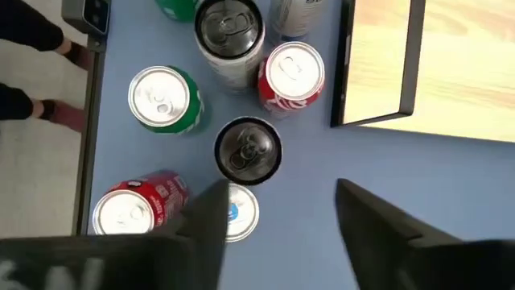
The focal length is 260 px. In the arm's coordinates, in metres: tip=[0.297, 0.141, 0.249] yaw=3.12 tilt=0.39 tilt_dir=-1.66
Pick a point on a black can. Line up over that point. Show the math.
Black can: at (247, 151)
Spot straight below the gripper: (271, 174)
Error right in the image ≈ -0.018 m
Error up in the image ≈ 0.018 m
Image right, in the arm's axes = (cos(yaw), sin(yaw)) = (cos(3.12), sin(3.12)) = (-1.000, 0.022)
Image up, in the arm's axes = (-sin(yaw), cos(yaw)) = (-0.022, -1.000)
Move = error right · image right + error up · image up = -0.018 · (-1.000, 0.022) + 0.018 · (-0.022, -1.000) = (0.018, -0.018) m
New position = tip + move = (0.297, 0.141) + (0.018, -0.018) = (0.315, 0.123) m
Distance to move = √(0.018² + (-0.018)²) = 0.025 m
Already lined up (within 0.02 m)? 0.025 ≥ 0.02, so no
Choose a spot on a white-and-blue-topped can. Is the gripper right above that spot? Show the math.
White-and-blue-topped can: at (240, 211)
Spot straight below the gripper: (271, 174)
Error right in the image ≈ -0.024 m
Error up in the image ≈ -0.033 m
Image right, in the arm's axes = (cos(yaw), sin(yaw)) = (cos(3.12), sin(3.12)) = (-1.000, 0.022)
Image up, in the arm's axes = (-sin(yaw), cos(yaw)) = (-0.022, -1.000)
Move = error right · image right + error up · image up = -0.024 · (-1.000, 0.022) + (-0.033) · (-0.022, -1.000) = (0.025, 0.032) m
New position = tip + move = (0.297, 0.141) + (0.025, 0.032) = (0.322, 0.173) m
Distance to move = √(0.025² + 0.032²) = 0.041 m
Lined up (within 0.02 m)? 0.041 ≥ 0.02, so no
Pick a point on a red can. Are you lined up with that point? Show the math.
Red can: at (291, 74)
Spot straight below the gripper: (271, 174)
Error right in the image ≈ 0.020 m
Error up in the image ≈ 0.087 m
Image right, in the arm's axes = (cos(yaw), sin(yaw)) = (cos(3.12), sin(3.12)) = (-1.000, 0.022)
Image up, in the arm's axes = (-sin(yaw), cos(yaw)) = (-0.022, -1.000)
Move = error right · image right + error up · image up = 0.020 · (-1.000, 0.022) + 0.087 · (-0.022, -1.000) = (-0.022, -0.087) m
New position = tip + move = (0.297, 0.141) + (-0.022, -0.087) = (0.275, 0.054) m
Distance to move = √((-0.022)² + (-0.087)²) = 0.090 m
Lined up (within 0.02 m)? 0.090 ≥ 0.02, so no
